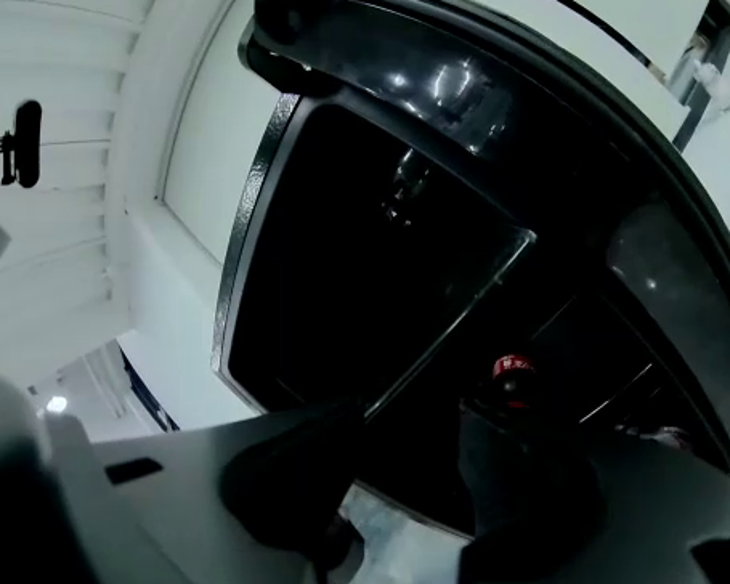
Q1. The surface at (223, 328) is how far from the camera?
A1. about 26.4 centimetres

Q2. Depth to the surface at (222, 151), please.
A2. about 101.7 centimetres

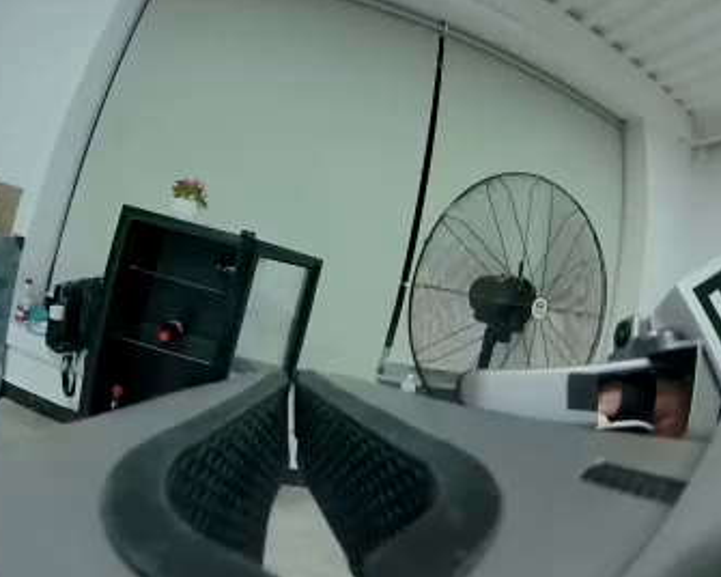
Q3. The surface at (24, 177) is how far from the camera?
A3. about 88.7 centimetres

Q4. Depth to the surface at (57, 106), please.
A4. about 88.6 centimetres

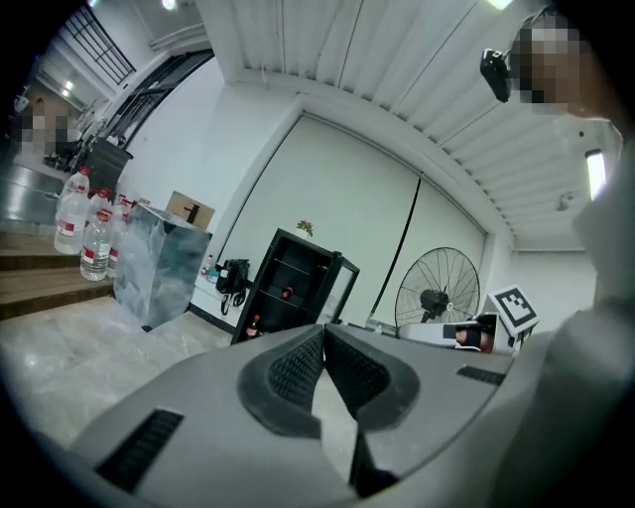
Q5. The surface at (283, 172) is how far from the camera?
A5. about 148.7 centimetres

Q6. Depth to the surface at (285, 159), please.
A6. about 149.2 centimetres

